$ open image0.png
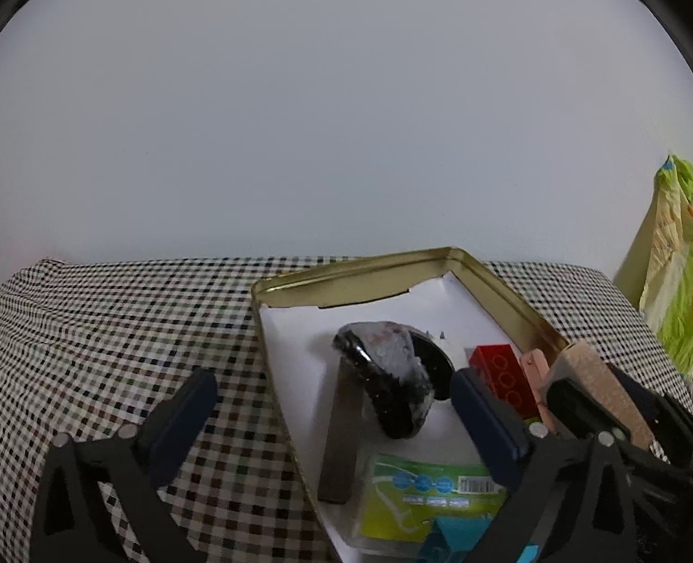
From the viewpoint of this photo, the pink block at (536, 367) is 14.6 centimetres away.
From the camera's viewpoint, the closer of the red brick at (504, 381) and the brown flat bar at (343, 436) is the brown flat bar.
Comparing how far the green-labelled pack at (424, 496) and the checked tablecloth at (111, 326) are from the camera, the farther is the checked tablecloth.
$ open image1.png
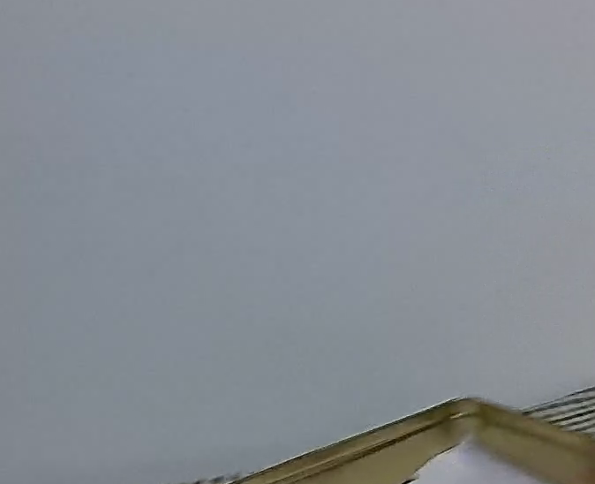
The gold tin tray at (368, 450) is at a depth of 29.3 centimetres.
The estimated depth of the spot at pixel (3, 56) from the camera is 32.1 centimetres.
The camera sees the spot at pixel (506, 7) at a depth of 40.2 centimetres.
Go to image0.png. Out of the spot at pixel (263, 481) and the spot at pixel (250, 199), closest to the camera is the spot at pixel (263, 481).
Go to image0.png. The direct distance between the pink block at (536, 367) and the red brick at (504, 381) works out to 2.4 centimetres.
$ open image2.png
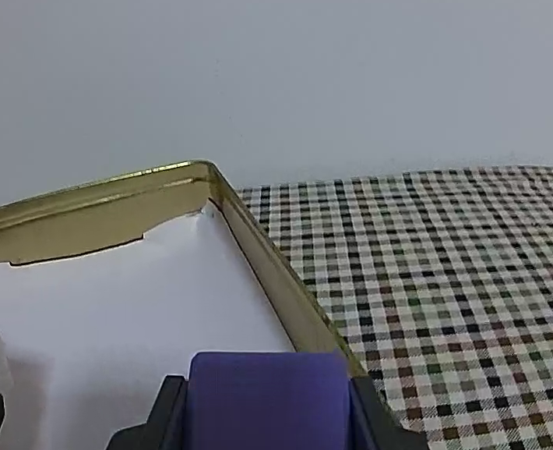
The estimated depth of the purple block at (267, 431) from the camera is 9.7 centimetres.
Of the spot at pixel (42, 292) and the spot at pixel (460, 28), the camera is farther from the spot at pixel (460, 28).
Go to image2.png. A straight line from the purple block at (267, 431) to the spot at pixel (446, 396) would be 12.8 centimetres long.
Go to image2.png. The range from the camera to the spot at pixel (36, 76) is 37.0 centimetres.
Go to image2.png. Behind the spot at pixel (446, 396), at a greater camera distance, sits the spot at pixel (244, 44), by 17.2 centimetres.
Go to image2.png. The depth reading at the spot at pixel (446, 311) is 24.3 centimetres.
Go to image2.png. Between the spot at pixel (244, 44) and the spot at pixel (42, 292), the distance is 24.0 centimetres.
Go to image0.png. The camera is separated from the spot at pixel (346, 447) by 12.5 centimetres.
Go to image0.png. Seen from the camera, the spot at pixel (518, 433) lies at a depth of 6.2 centimetres.
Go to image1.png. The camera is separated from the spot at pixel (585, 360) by 44.4 centimetres.
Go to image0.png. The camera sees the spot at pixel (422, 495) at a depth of 9.5 centimetres.
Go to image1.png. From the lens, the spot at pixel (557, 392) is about 43.7 centimetres away.
